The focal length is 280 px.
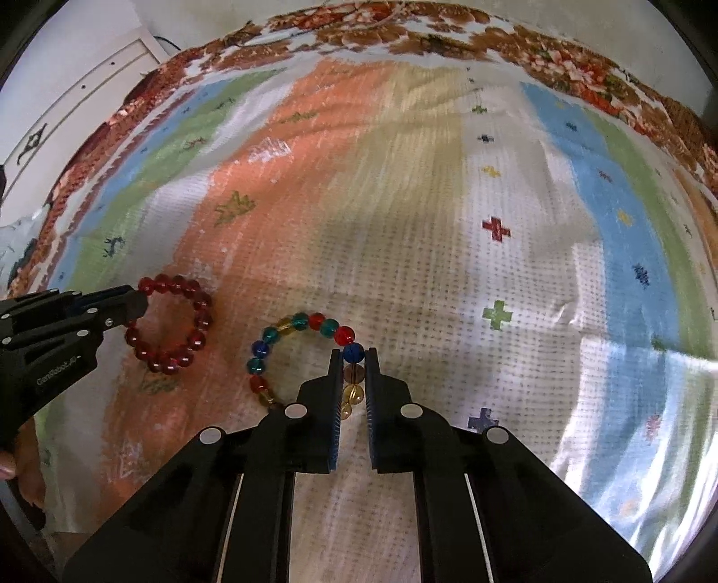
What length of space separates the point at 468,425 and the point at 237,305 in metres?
0.141

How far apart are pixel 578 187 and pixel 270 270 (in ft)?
0.819

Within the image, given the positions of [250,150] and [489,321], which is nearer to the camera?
[489,321]

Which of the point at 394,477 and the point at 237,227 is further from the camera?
the point at 237,227

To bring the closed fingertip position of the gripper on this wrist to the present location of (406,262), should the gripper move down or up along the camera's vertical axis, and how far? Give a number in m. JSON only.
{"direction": "up", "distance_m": 0.054}

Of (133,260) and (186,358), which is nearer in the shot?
(186,358)

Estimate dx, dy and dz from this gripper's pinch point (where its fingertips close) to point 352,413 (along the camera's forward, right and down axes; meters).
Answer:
(-0.009, -0.004, 0.019)

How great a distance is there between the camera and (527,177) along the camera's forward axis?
0.562ft

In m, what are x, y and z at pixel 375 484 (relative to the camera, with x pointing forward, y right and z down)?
(0.104, 0.008, 0.087)

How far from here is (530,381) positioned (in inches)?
4.44

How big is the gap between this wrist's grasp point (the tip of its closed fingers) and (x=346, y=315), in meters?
0.029

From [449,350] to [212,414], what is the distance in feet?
0.423

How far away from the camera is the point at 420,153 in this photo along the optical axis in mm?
195

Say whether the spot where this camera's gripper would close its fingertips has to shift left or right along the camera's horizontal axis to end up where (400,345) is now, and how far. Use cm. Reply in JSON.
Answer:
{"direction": "right", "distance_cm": 2.0}

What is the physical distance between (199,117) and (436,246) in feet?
1.272

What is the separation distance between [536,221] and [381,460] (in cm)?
17.1

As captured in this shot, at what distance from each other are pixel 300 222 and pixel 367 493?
0.160 meters

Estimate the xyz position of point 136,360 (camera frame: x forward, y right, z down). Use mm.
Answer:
(141, -154, 47)

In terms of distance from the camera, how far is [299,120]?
9.39 inches

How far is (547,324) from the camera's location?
0.123 metres

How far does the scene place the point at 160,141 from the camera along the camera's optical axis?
0.940 feet

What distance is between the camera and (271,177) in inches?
7.90

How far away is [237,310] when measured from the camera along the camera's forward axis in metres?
0.152

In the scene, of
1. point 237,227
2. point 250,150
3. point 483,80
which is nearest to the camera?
point 237,227

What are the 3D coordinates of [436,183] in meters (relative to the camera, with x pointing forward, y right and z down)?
(0.176, 0.055, -0.077)

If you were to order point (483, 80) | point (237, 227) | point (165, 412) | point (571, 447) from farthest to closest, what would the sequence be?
point (483, 80)
point (237, 227)
point (165, 412)
point (571, 447)

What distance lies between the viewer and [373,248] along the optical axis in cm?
15.6
